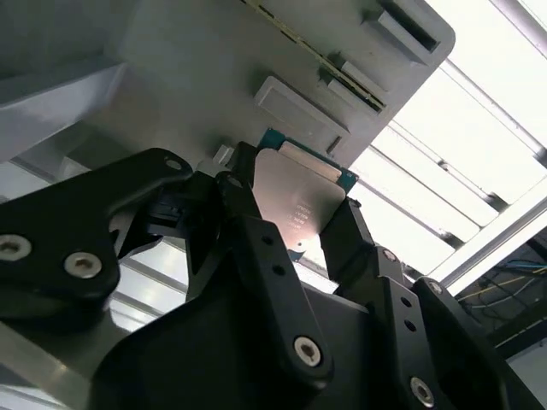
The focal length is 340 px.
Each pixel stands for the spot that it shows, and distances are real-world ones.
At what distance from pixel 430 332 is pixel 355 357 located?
41 millimetres

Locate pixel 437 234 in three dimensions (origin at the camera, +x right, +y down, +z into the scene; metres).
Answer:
(0.122, 0.023, 0.249)

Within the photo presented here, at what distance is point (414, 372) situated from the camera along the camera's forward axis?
0.225 feet

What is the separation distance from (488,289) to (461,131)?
1.403 metres

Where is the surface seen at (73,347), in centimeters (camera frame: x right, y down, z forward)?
(-3.4, 2.4, 5.7)

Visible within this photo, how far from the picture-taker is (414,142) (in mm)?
214

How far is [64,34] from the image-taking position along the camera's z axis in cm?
17.7

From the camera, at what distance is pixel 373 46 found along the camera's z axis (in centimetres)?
17.9

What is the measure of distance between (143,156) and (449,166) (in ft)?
0.649

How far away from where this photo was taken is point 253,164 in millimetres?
132

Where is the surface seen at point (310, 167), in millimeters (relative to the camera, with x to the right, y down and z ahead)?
(16, -15, 140)

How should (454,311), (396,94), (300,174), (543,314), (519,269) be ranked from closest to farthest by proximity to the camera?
(454,311) → (300,174) → (396,94) → (519,269) → (543,314)

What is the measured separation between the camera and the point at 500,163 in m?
0.221

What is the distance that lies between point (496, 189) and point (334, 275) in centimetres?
16.7

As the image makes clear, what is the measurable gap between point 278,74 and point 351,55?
41mm

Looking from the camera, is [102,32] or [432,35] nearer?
[432,35]

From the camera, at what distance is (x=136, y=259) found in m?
0.261

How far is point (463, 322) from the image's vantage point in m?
0.098

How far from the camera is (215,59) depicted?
0.183 meters

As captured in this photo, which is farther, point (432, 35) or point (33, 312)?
point (432, 35)

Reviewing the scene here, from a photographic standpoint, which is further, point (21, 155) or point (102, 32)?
point (21, 155)

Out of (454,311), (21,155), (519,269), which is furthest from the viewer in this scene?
(519,269)

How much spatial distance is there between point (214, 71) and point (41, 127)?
9.1cm
